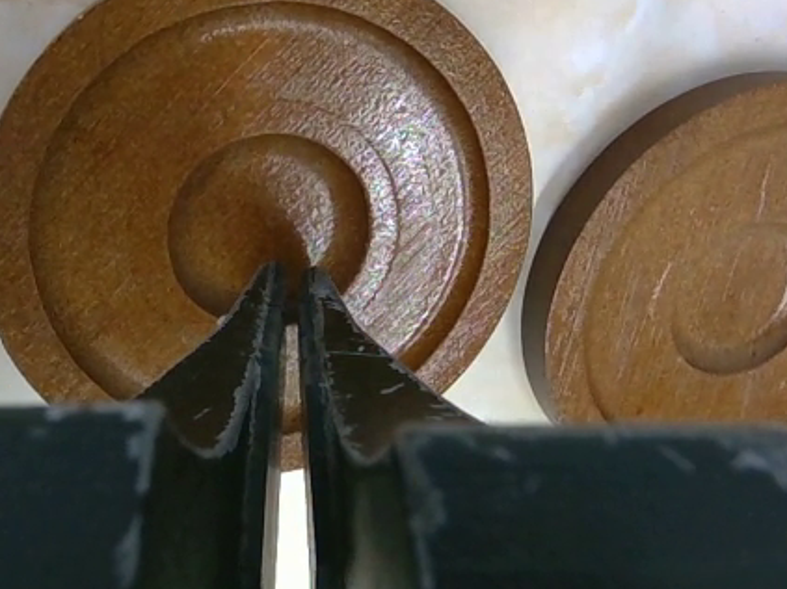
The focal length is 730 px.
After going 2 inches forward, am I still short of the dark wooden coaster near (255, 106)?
No.
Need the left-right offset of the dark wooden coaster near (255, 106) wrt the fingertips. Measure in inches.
I'd say 0.3 inches to the left.
